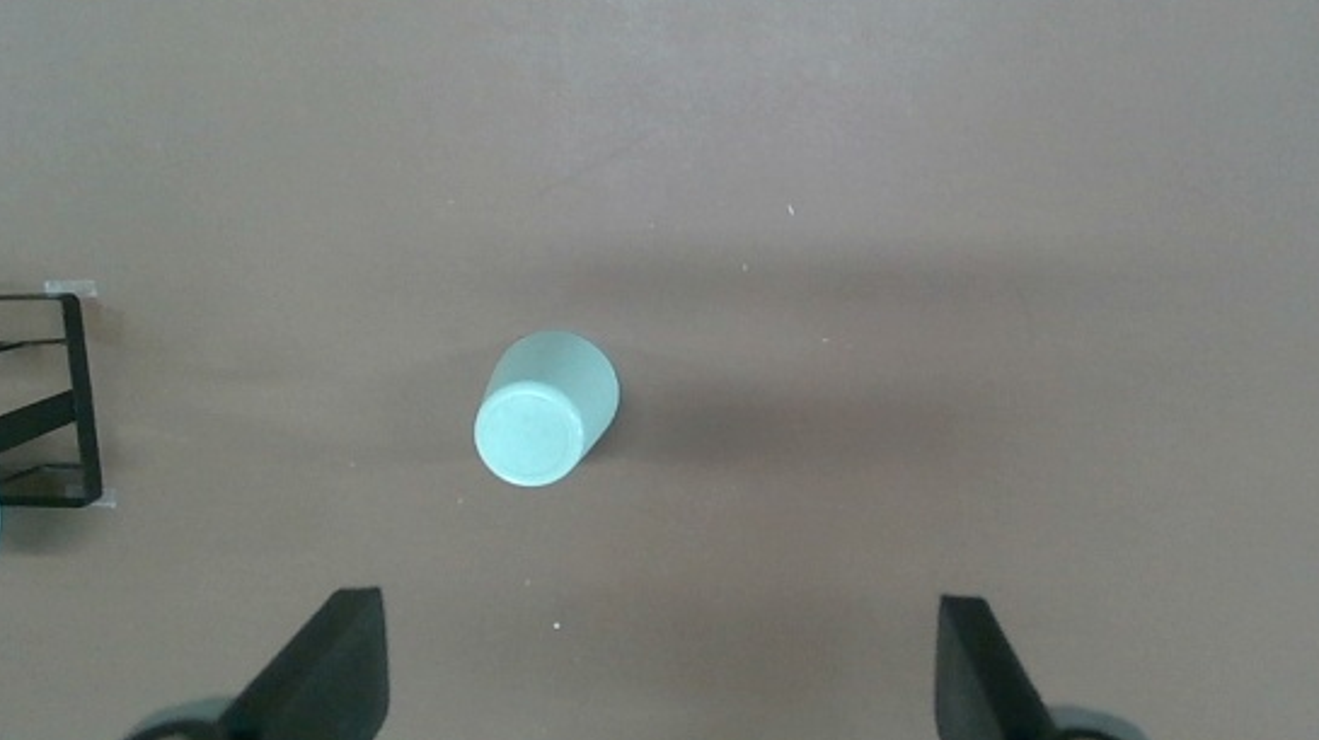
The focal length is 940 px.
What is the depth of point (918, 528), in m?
0.572
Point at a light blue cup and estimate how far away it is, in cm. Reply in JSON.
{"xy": [550, 400], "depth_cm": 47.6}
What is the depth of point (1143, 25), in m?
0.522
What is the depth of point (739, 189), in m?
0.542
